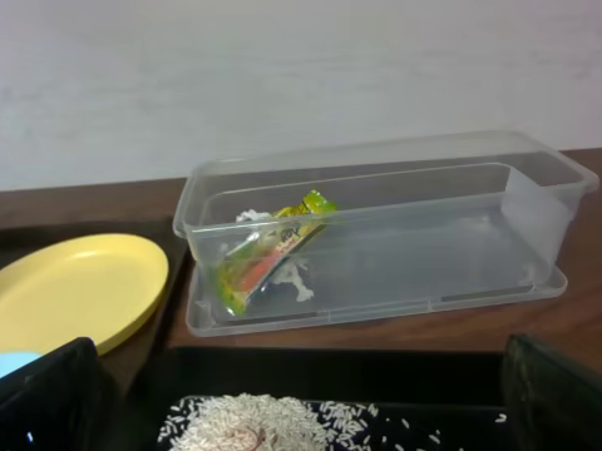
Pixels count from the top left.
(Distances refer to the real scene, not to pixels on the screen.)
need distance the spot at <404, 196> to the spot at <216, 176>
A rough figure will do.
19 cm.
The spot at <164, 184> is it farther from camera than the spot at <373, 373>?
Yes.
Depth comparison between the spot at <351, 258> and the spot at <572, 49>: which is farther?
The spot at <572, 49>.
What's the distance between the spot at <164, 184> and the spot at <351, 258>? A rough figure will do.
35 cm.
